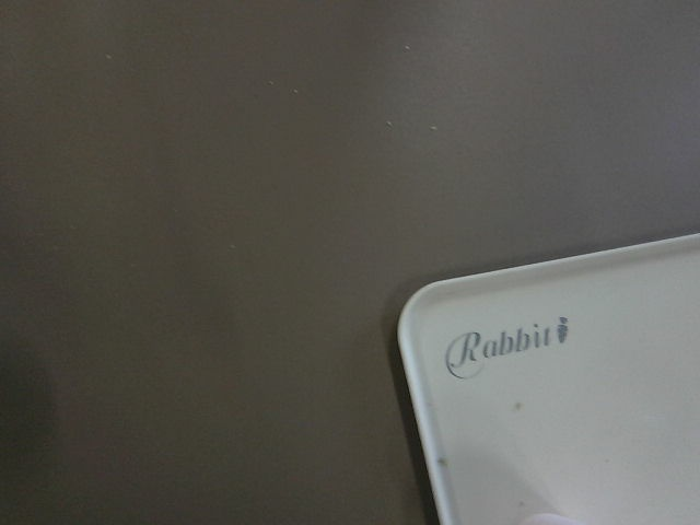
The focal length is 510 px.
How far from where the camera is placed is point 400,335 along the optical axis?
0.333m

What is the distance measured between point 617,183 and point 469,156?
0.113 metres

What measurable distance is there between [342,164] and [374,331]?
0.380 feet

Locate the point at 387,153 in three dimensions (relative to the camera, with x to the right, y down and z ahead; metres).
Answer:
(0.026, -0.078, 0.354)

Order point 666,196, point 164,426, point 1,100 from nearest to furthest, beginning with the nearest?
point 164,426, point 1,100, point 666,196

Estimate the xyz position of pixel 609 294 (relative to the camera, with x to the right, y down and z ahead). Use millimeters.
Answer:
(183, 21, 358)

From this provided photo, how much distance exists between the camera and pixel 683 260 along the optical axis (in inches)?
14.50

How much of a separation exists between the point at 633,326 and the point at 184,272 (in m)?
0.310

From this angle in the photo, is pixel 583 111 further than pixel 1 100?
Yes

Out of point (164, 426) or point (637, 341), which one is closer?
point (164, 426)

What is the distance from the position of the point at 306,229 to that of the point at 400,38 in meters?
0.158

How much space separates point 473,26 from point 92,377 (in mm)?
358

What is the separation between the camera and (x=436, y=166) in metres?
0.357

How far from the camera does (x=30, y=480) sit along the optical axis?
302mm

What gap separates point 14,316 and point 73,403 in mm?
65

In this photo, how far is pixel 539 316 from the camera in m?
0.349

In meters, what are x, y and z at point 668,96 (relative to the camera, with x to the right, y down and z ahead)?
(0.244, -0.129, 0.388)

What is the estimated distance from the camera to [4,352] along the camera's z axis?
1.020ft

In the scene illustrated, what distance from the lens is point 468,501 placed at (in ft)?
1.067

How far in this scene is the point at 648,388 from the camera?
0.353m

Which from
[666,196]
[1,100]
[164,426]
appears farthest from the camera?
[666,196]

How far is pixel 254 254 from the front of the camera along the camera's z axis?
1.094 ft

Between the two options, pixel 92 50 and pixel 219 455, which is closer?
pixel 219 455
